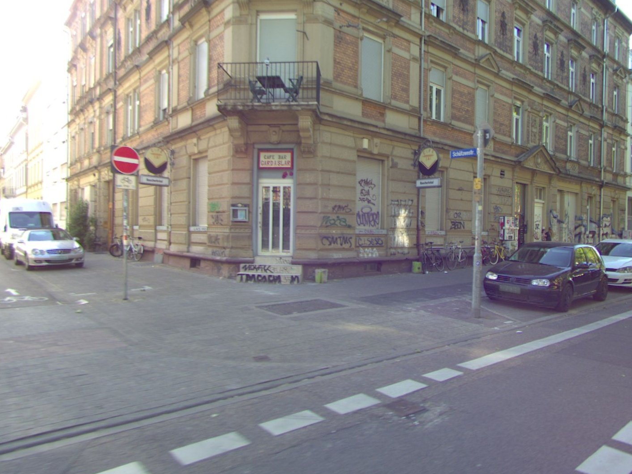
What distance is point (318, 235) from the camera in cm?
1286

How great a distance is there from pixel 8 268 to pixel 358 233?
12.1 metres

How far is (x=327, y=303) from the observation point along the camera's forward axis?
916cm

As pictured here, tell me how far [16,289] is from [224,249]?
5.12 m

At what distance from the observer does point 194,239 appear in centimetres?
1525

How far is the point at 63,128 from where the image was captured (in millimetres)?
33972

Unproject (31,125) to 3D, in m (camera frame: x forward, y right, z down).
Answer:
(46.18, -28.85, -10.88)

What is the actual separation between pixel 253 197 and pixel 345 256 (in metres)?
3.22

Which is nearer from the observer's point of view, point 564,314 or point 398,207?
point 564,314

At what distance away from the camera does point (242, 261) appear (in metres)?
12.9

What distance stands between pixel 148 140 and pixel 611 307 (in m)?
17.2

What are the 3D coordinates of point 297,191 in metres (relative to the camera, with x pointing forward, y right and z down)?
(12.88, -0.52, -1.25)

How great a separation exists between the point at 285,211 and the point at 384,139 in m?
4.07

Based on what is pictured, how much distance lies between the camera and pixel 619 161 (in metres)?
29.1

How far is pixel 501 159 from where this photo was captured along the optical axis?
19.2 m

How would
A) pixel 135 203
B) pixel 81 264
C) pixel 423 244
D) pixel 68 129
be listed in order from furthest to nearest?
pixel 68 129 > pixel 135 203 > pixel 81 264 > pixel 423 244

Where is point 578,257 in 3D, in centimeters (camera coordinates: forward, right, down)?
(982, 589, 45)

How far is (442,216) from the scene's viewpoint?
1720 centimetres

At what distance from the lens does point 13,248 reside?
17.9 m

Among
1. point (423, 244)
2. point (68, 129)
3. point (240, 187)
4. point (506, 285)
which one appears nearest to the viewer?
point (506, 285)

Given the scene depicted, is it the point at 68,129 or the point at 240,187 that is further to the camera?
the point at 68,129

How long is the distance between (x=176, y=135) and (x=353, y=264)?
7.57 m
